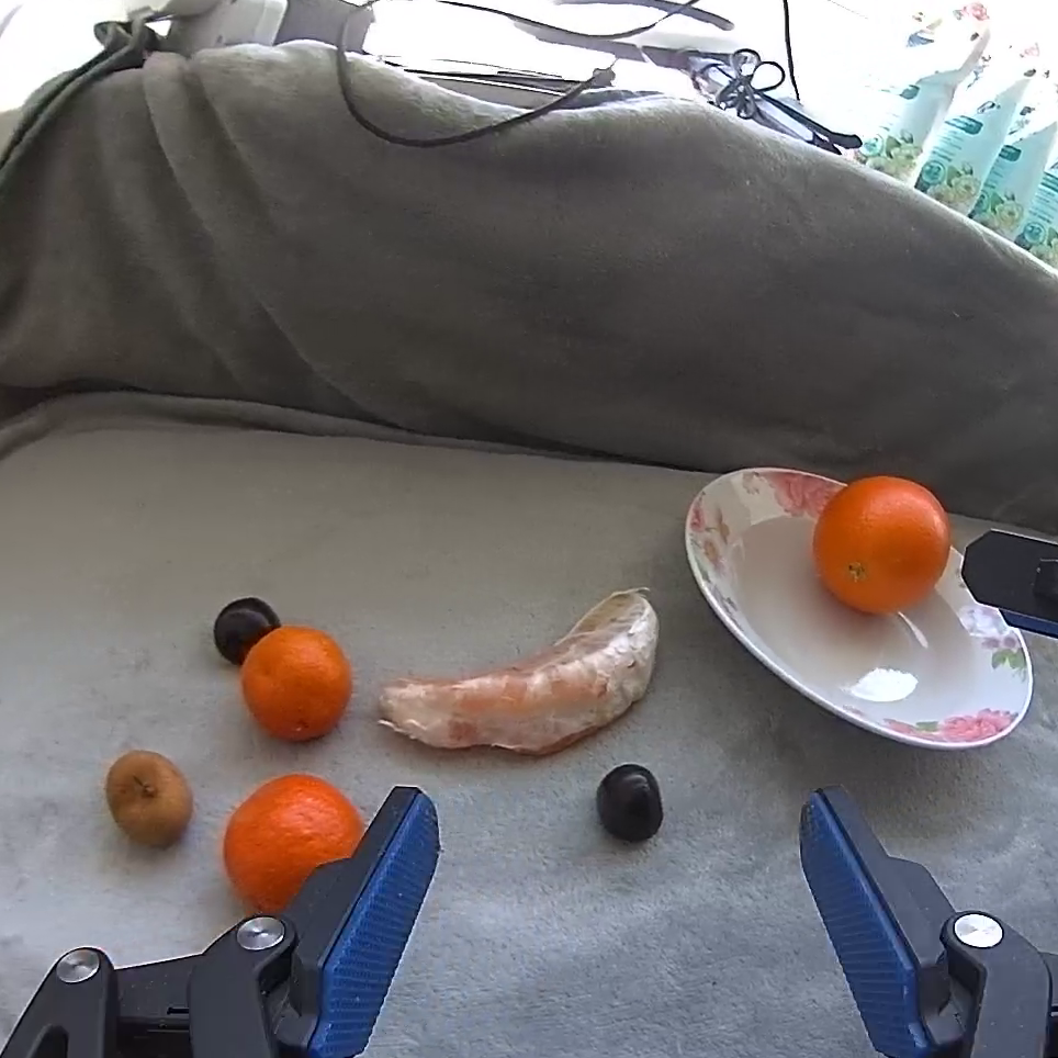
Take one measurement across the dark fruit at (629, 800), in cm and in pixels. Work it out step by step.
True span ≈ 2.5 cm
Edge pixels: (629, 764), (629, 842)
Span in pixels = 842 - 764 = 78 px
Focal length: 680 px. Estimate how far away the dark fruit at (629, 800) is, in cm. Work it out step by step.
Distance = focal length · true span / span in pixels = 680 · 2.5 / 78 = 21.8 cm
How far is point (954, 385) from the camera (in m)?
0.366
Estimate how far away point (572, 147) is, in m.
0.227
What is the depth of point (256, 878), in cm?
14.1
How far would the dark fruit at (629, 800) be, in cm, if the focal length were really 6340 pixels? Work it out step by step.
Distance = focal length · true span / span in pixels = 6340 · 2.5 / 78 = 203.2 cm
